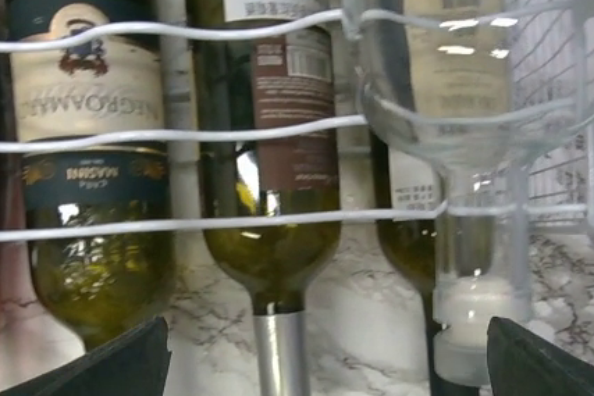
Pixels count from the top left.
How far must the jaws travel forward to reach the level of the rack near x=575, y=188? ~16.8 centimeters.
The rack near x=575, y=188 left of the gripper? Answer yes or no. No.
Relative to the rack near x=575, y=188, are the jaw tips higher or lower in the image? Lower.
